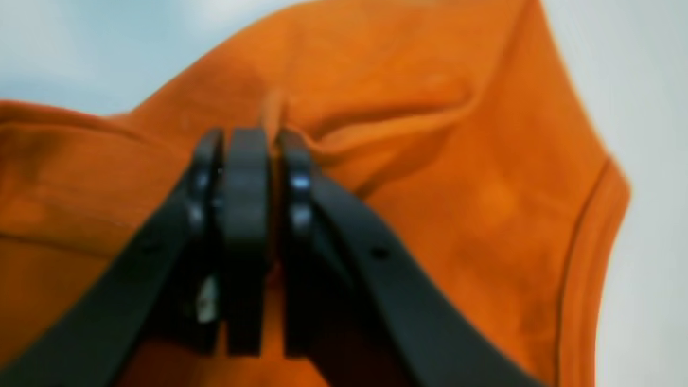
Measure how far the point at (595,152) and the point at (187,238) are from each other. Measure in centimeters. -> 13.3
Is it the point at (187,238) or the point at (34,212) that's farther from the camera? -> point at (34,212)
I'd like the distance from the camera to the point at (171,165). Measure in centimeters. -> 14.7
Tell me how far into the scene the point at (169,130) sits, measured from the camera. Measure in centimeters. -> 15.0
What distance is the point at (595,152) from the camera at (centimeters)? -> 16.9
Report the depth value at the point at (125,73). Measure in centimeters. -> 16.0
